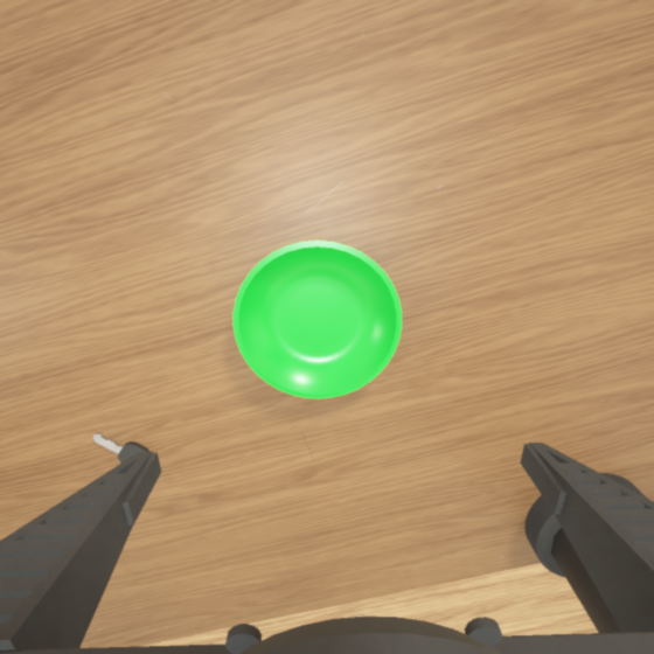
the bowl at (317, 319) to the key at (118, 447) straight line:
166 millimeters
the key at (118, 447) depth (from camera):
265 millimeters
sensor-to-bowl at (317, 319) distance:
231 millimeters
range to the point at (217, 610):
333 millimeters
